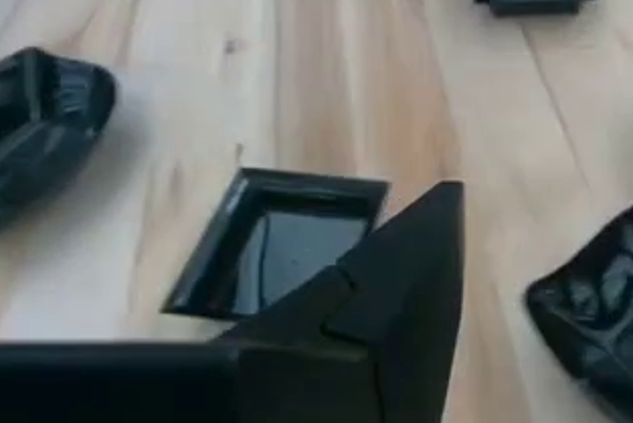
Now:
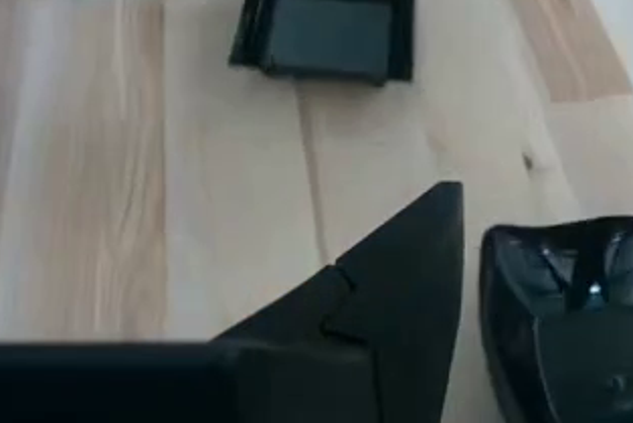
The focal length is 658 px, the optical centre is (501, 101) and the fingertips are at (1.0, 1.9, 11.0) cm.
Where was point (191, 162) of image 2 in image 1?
[458, 73]
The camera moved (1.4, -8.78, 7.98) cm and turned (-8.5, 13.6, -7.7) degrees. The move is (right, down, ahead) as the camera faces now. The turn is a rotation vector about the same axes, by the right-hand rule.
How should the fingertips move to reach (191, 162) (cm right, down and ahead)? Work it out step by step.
In image 1: (458, 73)
Lens distortion: small
Without the rotation = (458, 73) rotated by (8.5, -13.6, 7.7) degrees = (305, -47)
Shift in y = -47 − 162 = -209 px
Pixels from centre = -47 − 101 = -148 px
Depth = (focal length × move down − pixels from centre × move ahead) / shift = (658 × (-8.78) − (-148) × 7.98) / (-209) = (-5777.24 − (-1181.04)) / (-209) = -4596.2 / (-209) = 22.0 cm
Right of the camera = (x − centre x) × depth / focal length = (191 − 501) × 22.0 / 658 = -10.4 cm
Down from the camera = (y − centre y) × depth / focal length = (162 − 101) × 22.0 / 658 = 2.0 cm
Offset = (right, down, depth) − fingertips = (-10.4, 2.0, 22.0) − (1.0, 1.9, 11.0) = (-11.4, 0.1, 11.0) cm
Would the fingertips close on that exact spot? no
